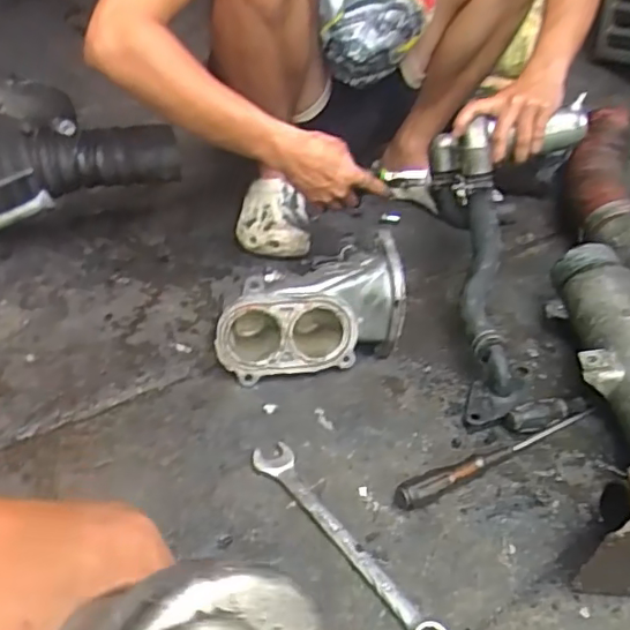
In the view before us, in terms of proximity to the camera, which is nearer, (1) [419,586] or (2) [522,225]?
(1) [419,586]

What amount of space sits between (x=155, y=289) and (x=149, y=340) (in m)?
0.108

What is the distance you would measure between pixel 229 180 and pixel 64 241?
0.315 metres

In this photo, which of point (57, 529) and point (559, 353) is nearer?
point (57, 529)

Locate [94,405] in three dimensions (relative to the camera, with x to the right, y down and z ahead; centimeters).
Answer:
(-25.2, 10.3, 76.2)

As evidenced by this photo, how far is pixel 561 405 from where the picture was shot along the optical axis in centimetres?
75.9

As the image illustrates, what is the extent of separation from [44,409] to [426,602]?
465 mm

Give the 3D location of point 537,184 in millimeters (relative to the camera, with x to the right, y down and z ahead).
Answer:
(382, -225, 1149)

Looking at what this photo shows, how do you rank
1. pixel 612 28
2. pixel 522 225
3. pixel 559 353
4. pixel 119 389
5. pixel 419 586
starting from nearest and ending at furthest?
pixel 419 586 < pixel 119 389 < pixel 559 353 < pixel 522 225 < pixel 612 28

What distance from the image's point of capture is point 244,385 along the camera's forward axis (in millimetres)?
789

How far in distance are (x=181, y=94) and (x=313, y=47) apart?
218mm

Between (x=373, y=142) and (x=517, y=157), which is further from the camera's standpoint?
(x=373, y=142)

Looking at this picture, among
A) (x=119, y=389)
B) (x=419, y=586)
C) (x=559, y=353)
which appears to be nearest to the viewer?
(x=419, y=586)

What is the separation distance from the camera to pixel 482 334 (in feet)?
2.559

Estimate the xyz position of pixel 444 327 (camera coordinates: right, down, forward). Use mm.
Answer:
(168, 16, 863)

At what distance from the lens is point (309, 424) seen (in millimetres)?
746

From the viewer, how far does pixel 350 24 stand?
0.864 m

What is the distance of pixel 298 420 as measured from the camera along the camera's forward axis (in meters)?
0.748

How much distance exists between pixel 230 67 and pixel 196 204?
33.0 centimetres

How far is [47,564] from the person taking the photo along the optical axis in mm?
232

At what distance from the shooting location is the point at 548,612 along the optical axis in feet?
1.931

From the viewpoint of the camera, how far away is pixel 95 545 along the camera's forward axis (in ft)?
0.795

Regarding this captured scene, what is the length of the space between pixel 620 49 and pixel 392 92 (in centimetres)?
87.2
